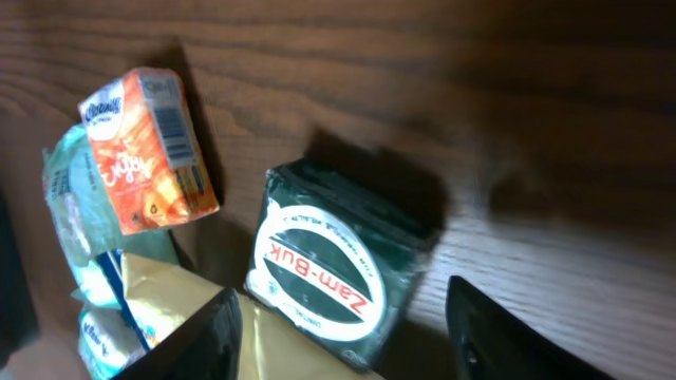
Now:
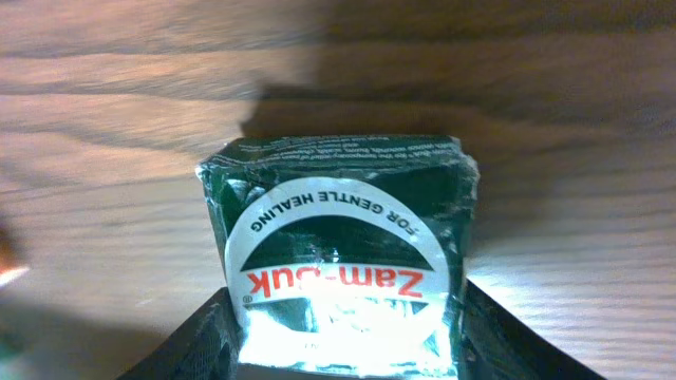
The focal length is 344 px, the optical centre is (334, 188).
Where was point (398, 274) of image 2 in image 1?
moved
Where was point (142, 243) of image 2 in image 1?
hidden
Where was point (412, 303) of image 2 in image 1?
moved
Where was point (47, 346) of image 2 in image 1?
[220, 272]
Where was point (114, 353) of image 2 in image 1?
hidden
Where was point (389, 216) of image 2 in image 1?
moved
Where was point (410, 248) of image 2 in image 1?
moved
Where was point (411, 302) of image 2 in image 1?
moved
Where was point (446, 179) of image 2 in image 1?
moved
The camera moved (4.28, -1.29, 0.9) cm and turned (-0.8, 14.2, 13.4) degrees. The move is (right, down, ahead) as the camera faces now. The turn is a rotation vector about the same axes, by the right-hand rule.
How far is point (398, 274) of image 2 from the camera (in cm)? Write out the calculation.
Match in image 1: it moved, so can't triangulate
Estimated depth: about 7.5 cm
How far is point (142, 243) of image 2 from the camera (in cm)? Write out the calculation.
Match in image 1: hidden, so can't triangulate
Estimated depth: about 12.8 cm
